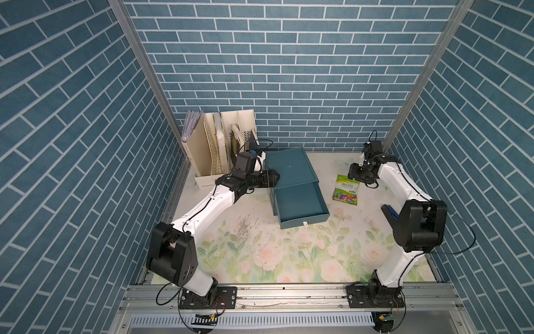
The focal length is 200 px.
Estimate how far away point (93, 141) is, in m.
0.626
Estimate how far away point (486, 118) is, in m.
0.654
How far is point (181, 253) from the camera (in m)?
0.426
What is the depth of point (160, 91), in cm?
94.7
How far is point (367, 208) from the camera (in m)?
0.996
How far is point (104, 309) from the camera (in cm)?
66.7
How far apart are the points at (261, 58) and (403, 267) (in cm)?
90.3
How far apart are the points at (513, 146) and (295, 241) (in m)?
0.764
